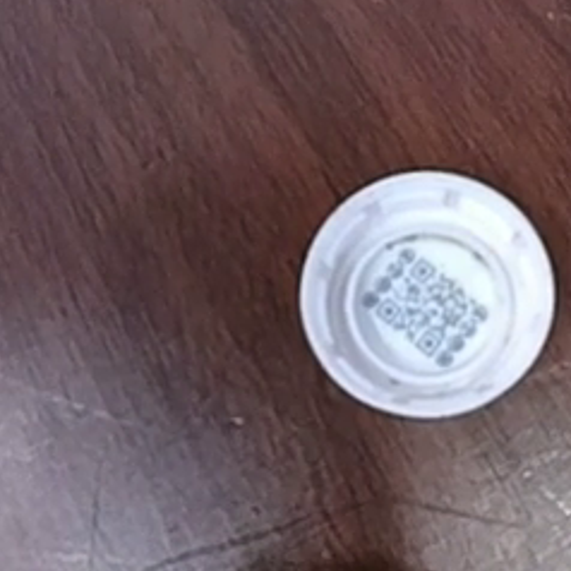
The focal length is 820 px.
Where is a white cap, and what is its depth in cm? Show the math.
Pixel: (428, 277)
Edge pixels: (301, 293), (553, 293)
Apparent size = 553 - 301 = 252 px
Physical size ≈ 3.2 cm
Depth = focal length · physical size / apparent size = 820 · 3.2 / 252 = 10.4 cm
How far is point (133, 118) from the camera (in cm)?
12.2
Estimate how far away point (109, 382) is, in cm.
11.2
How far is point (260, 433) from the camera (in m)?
0.11
